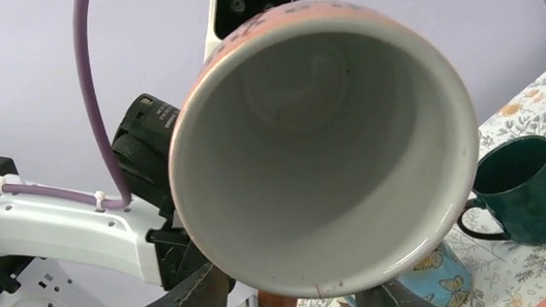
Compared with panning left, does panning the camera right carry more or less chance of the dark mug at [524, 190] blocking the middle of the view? more
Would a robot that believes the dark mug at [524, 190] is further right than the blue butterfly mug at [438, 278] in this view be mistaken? no
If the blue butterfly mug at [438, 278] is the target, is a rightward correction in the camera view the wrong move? no
